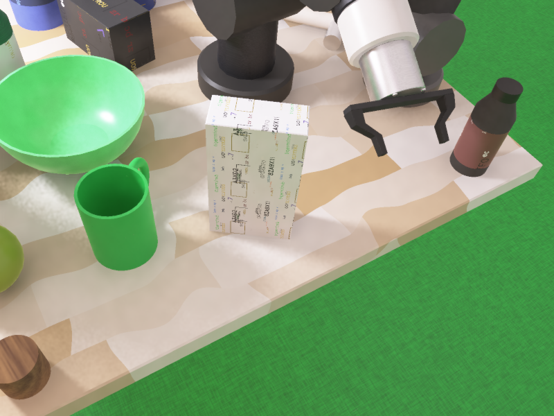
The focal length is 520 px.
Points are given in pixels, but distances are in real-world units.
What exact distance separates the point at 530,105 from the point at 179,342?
6.780ft

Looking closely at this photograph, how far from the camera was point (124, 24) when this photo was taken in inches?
26.74

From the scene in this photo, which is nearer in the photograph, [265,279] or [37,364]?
[37,364]

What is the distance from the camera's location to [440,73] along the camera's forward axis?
73.3cm

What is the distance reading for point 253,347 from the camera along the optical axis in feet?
4.611

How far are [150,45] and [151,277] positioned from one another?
0.362 metres

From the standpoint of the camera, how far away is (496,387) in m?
1.391

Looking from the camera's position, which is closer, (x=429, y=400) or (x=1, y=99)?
(x=1, y=99)

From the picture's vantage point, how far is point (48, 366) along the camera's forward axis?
0.465 m

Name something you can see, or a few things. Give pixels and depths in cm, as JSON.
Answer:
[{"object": "bottle", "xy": [487, 128], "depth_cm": 60.1}, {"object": "bowl", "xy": [70, 113], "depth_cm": 66.2}, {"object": "cylinder", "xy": [22, 367], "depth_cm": 43.2}, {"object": "box", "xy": [110, 30], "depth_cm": 66.7}]

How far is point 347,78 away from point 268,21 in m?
0.182

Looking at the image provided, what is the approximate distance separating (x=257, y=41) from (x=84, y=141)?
247mm

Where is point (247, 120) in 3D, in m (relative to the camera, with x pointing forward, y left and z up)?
(0.459, 0.026, 0.077)

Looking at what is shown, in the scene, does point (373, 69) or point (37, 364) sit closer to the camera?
point (37, 364)

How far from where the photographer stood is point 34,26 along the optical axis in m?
0.770

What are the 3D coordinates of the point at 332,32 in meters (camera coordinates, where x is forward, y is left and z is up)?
(0.789, -0.083, 0.266)

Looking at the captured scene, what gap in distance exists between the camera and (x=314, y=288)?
0.572 metres

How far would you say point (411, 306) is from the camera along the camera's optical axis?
1521mm
